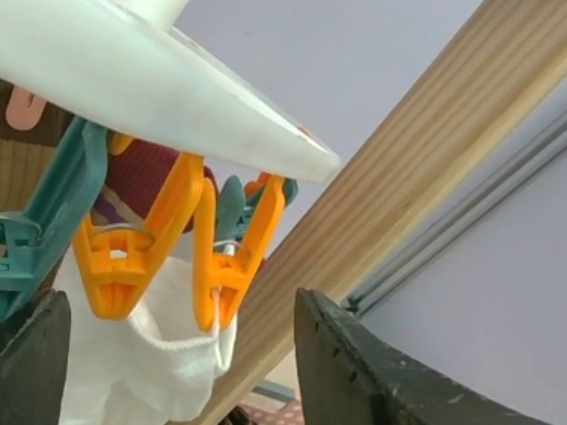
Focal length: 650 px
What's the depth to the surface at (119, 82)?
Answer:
9.1 cm
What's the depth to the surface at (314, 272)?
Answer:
34.8 cm
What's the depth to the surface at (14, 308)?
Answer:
14.2 cm
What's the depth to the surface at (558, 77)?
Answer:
27.2 cm
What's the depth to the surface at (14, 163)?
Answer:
28.4 cm
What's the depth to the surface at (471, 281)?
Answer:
92.4 cm
